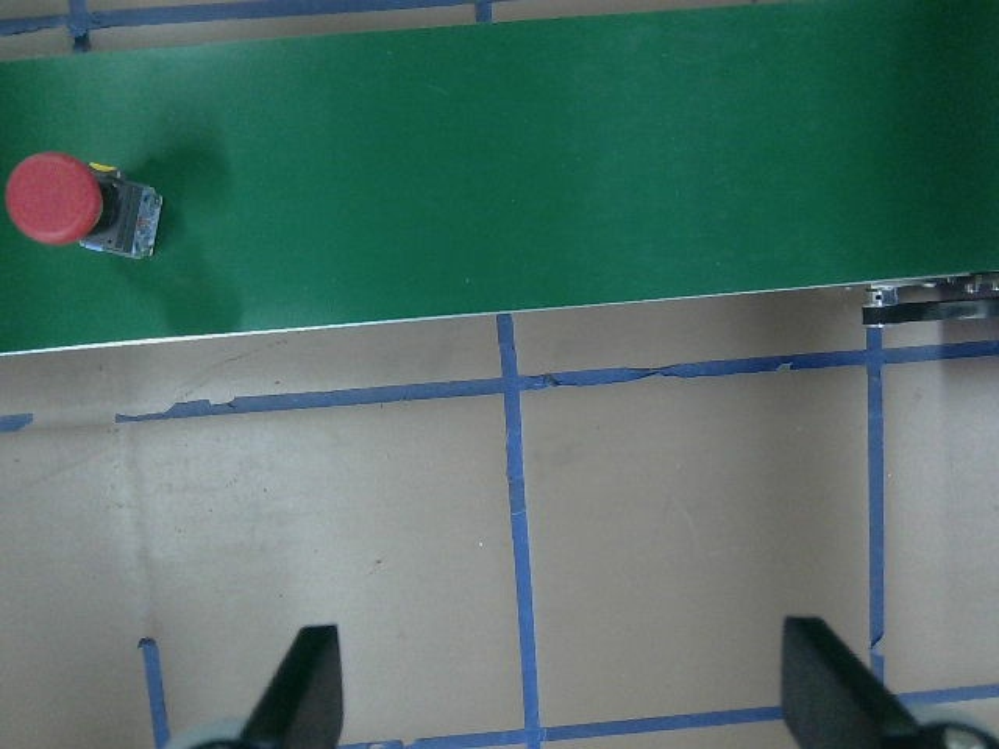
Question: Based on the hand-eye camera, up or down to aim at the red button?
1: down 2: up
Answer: 2

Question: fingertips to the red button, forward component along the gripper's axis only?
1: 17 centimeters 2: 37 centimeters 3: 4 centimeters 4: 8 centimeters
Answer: 1

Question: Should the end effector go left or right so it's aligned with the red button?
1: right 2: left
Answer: 2

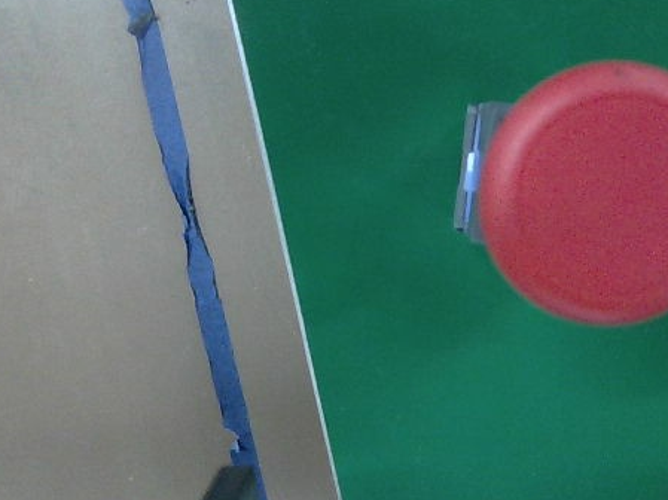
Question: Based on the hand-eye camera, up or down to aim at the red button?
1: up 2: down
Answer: 1

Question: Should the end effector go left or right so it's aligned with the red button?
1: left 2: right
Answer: 2

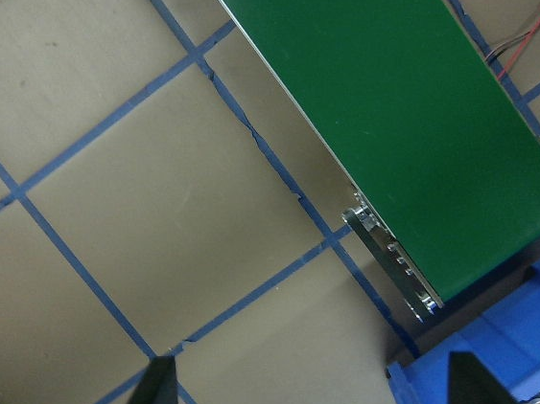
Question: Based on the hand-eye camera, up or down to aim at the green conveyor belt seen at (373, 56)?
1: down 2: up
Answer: 2

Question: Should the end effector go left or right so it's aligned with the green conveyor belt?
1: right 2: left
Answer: 1

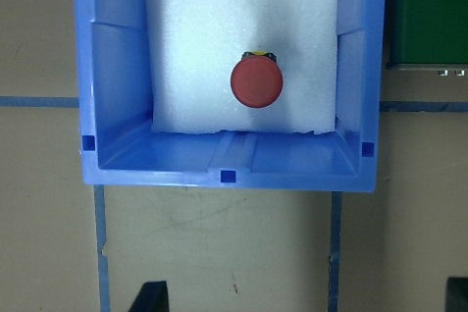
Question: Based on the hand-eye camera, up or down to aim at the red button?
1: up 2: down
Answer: 1

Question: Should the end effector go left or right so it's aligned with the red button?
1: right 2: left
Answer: 2

